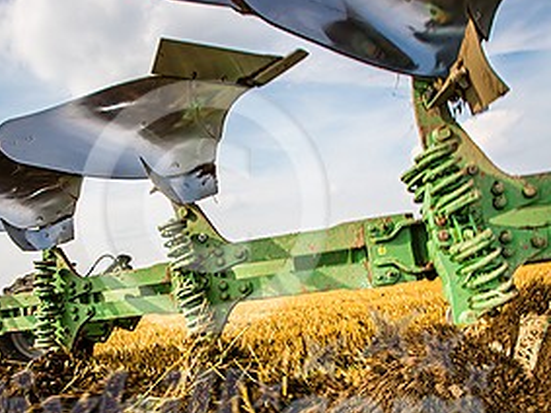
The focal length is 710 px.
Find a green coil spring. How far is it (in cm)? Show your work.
Location: (460, 223)
Edge pixels: (429, 141), (495, 306)
Apparent size = √((495 − 429)² + (306 − 141)²) = 178 px
True size ≈ 39.7 cm
Distance from the camera = focal length × true size / apparent size = 710 × 39.7 / 178 = 158.4 cm
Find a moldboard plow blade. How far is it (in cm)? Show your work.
Location: (148, 121)
Edge pixels: (8, 156), (304, 55)
Apparent size = √((304 − 8)² + (156 − 55)²) = 313 px
True size ≈ 111.0 cm
Distance from the camera = focal length × true size / apparent size = 710 × 111.0 / 313 = 251.8 cm
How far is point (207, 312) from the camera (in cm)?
226.0
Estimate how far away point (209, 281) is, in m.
2.288
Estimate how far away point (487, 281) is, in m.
1.551
